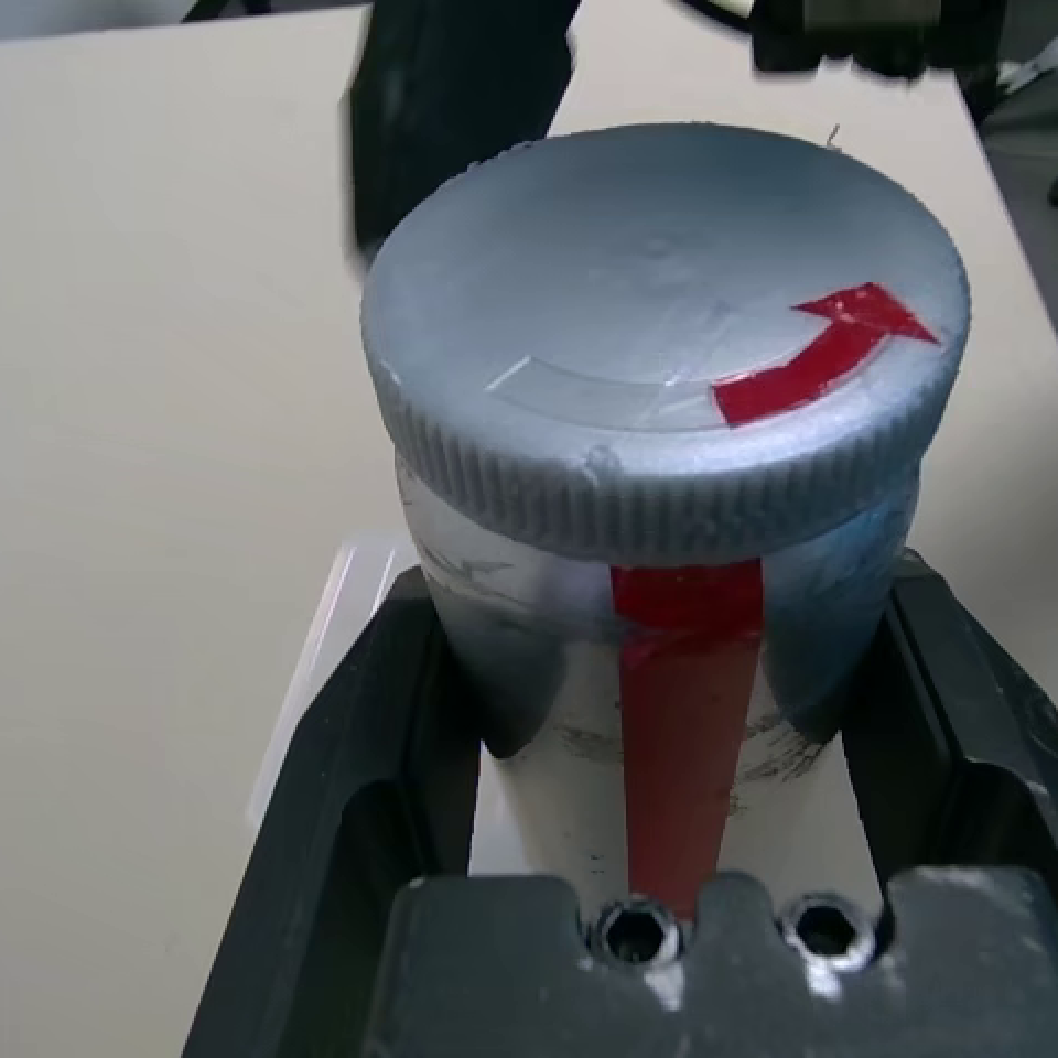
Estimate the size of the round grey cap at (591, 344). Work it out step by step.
Actual size ≈ 4.8 cm
Endpoints: (364, 344), (962, 344)
Apparent size = 962 − 364 = 598 px
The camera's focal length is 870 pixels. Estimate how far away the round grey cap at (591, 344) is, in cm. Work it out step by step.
Distance = focal length × actual size ÷ apparent size = 870 × 4.8 ÷ 598 = 7.0 cm
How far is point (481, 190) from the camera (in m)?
0.082
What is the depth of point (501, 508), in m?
0.067
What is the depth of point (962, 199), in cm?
44.5
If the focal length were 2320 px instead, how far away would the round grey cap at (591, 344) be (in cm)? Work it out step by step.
Distance = focal length × actual size ÷ apparent size = 2320 × 4.8 ÷ 598 = 18.6 cm
